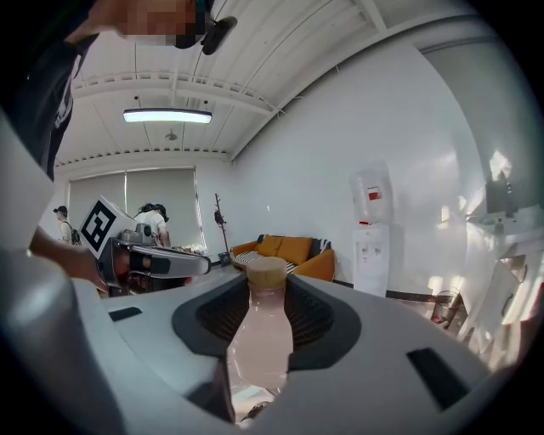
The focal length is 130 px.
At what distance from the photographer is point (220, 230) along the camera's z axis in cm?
310.3

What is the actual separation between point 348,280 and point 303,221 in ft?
3.295

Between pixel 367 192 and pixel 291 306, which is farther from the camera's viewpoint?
pixel 367 192

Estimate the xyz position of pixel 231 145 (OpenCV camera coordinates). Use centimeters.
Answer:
(-99.1, -170.2, 290.5)

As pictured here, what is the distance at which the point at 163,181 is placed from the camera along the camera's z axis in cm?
249.7

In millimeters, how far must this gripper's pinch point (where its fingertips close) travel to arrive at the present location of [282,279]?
20

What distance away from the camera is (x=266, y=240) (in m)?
2.290

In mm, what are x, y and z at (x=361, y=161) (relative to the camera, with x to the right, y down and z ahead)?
(934, -538, 1112)

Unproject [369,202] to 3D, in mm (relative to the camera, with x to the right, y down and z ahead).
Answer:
(811, -93, 909)

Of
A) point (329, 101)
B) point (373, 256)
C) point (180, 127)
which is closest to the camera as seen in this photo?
point (373, 256)

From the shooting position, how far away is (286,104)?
5.202 feet

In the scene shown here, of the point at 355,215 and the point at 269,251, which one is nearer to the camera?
the point at 355,215

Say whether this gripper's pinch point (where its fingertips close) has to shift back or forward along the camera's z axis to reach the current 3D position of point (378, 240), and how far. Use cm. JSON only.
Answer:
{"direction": "forward", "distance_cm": 72.5}

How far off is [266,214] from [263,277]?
241.4 cm

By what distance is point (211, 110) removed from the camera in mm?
1625

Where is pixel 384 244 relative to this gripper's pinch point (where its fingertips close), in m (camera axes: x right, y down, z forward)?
(0.894, 0.186, 0.690)

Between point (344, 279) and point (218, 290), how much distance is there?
70.75 inches

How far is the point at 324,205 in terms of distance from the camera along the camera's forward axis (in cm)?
154.0

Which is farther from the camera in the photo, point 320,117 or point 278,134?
point 278,134

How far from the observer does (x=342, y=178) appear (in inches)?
51.87

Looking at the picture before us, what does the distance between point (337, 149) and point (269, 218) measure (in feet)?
5.406

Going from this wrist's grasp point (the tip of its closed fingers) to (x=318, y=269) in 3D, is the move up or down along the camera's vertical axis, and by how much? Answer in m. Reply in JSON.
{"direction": "down", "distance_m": 0.554}

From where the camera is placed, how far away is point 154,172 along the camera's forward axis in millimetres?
2357

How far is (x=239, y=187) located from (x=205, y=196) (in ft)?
2.954

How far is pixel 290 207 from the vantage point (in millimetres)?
1994

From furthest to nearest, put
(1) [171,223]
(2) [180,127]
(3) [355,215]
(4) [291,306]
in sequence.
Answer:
(1) [171,223], (2) [180,127], (3) [355,215], (4) [291,306]

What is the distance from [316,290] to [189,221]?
11.285 feet
